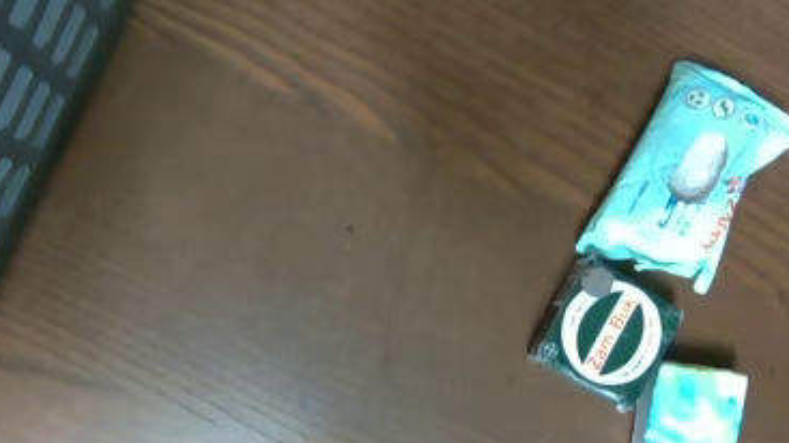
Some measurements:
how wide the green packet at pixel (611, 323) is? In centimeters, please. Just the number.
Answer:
6.7
